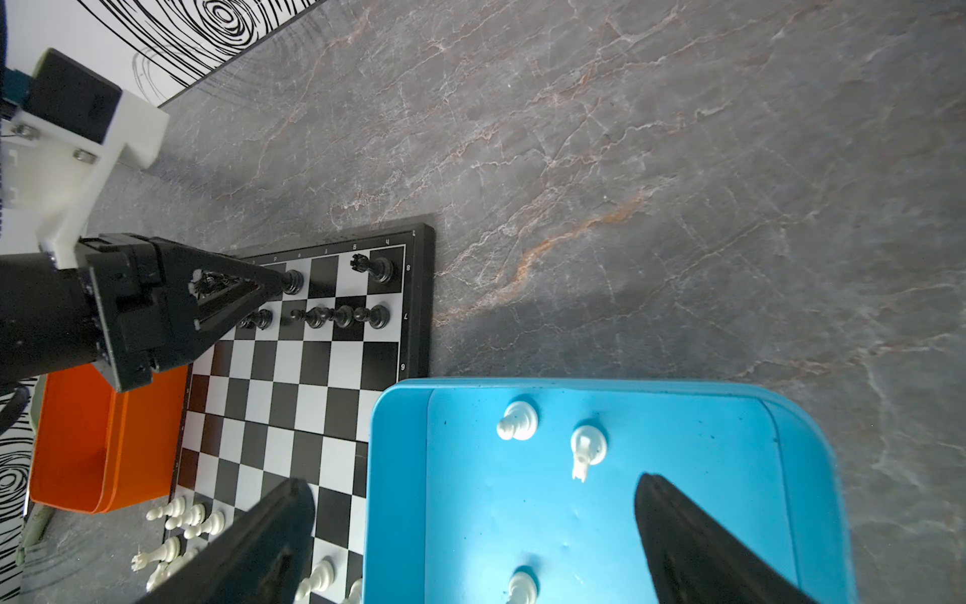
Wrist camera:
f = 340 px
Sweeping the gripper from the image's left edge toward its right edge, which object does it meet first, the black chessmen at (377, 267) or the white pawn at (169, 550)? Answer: The white pawn.
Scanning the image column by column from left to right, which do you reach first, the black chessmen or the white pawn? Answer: The white pawn.
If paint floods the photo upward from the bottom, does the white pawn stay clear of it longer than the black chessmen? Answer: No.
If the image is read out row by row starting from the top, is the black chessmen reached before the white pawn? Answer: Yes.
